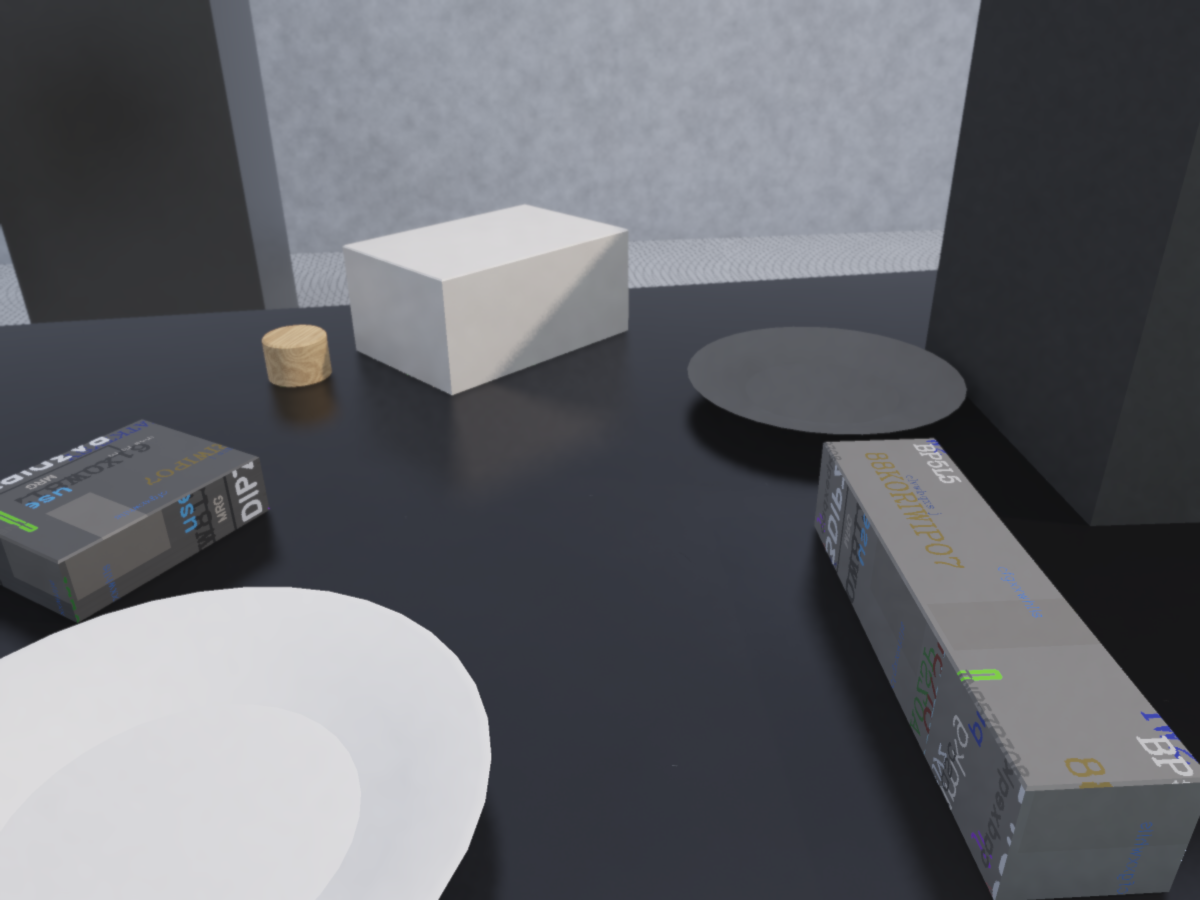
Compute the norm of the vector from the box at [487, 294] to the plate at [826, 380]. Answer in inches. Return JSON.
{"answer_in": 7.7}

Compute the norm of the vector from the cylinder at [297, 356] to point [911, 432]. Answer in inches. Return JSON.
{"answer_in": 13.1}

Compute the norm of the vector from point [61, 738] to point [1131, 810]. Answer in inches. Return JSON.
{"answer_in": 11.7}

